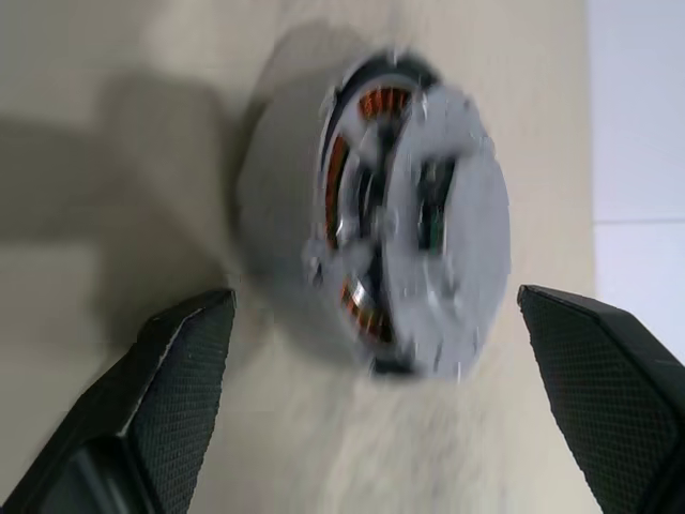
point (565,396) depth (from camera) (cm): 8
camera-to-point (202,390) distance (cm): 8
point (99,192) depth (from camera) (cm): 8
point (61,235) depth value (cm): 7
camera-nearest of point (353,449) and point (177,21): point (177,21)
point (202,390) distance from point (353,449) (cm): 9
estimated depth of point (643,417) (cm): 6
